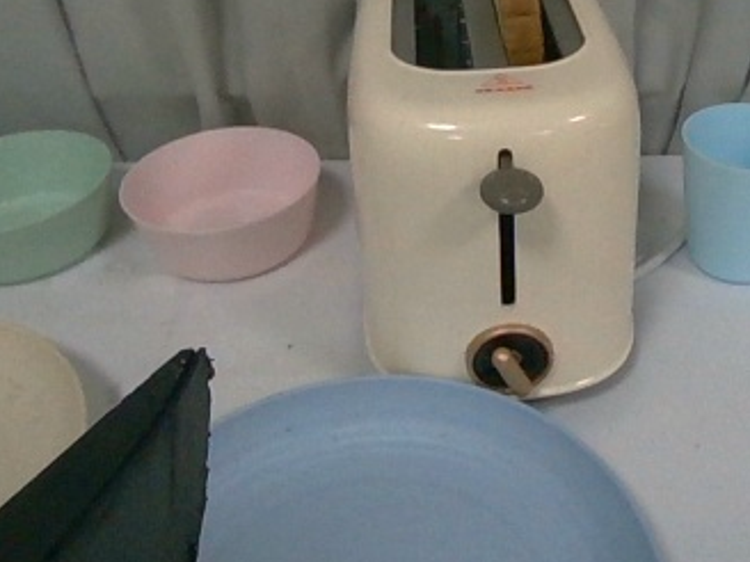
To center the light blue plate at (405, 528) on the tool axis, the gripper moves 1.4 inches left and 9.9 inches down.
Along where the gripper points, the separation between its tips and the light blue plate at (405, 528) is 6.6 inches.
